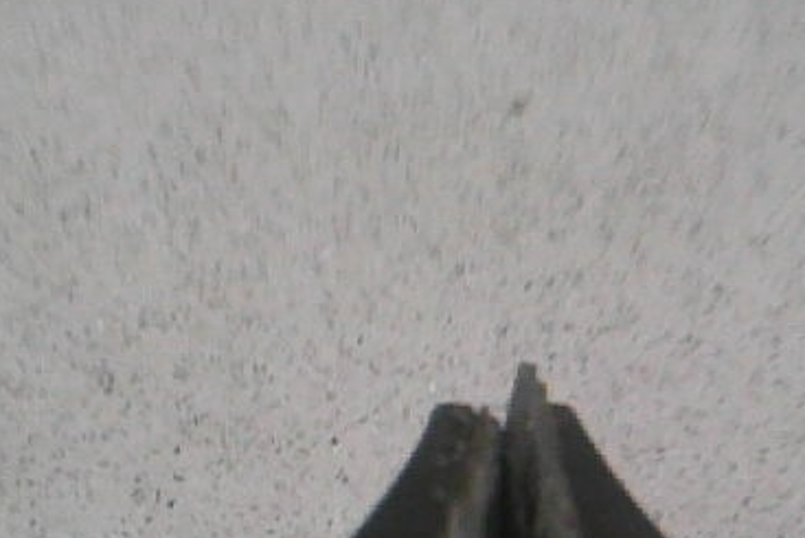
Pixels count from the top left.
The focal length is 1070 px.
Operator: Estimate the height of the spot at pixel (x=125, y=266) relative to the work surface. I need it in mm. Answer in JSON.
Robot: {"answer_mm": 0}
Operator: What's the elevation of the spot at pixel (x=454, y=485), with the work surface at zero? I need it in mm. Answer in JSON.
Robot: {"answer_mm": 165}
